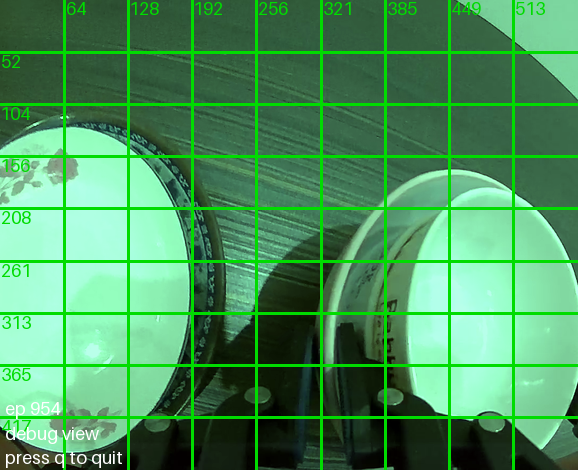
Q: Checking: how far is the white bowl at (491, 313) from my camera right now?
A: about 14.5 cm
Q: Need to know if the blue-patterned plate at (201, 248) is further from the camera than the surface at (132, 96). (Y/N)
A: N
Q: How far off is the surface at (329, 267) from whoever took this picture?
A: about 20.9 cm
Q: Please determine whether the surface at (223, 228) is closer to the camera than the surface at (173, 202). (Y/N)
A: N
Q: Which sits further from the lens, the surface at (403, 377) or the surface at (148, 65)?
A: the surface at (148, 65)
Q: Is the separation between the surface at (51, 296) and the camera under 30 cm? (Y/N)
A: Y
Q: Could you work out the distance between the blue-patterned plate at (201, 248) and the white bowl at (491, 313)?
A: about 15.5 cm
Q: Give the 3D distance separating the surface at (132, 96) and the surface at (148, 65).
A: about 3.1 cm
